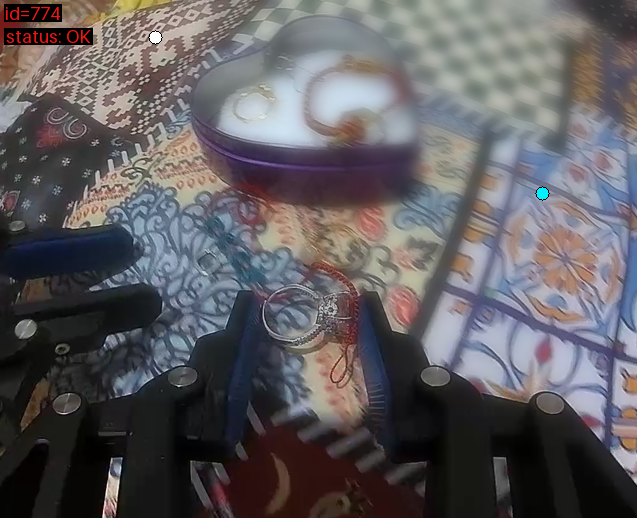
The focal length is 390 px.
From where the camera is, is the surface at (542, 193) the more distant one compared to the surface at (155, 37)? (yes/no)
No.

